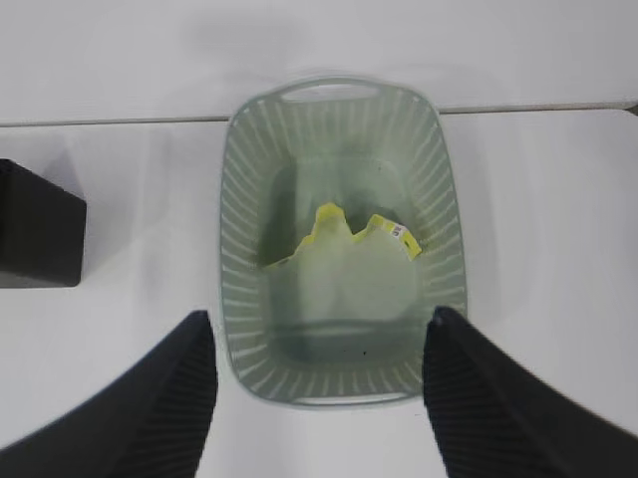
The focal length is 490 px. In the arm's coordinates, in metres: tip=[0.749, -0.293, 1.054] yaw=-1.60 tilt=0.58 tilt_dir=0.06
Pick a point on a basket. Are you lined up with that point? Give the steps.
Basket: at (245, 249)
Where the gripper would land: (331, 302)
Gap right in the image ≈ -0.062 m
Gap up in the image ≈ 0.040 m
Image right, in the arm's axes = (cos(yaw), sin(yaw)) = (cos(-1.60), sin(-1.60)) = (-0.029, -1.000)
Image up, in the arm's axes = (-sin(yaw), cos(yaw)) = (1.000, -0.029)
Move = gap right × image right + gap up × image up = -0.062 × (-0.029, -1.000) + 0.040 × (1.000, -0.029) = (0.042, 0.061) m
New position = tip + move = (0.749, -0.293) + (0.042, 0.061) = (0.791, -0.232) m
Distance to move = √(0.042² + 0.061²) = 0.074 m
Lined up (within 0.02 m)? 0.074 ≥ 0.02, so no
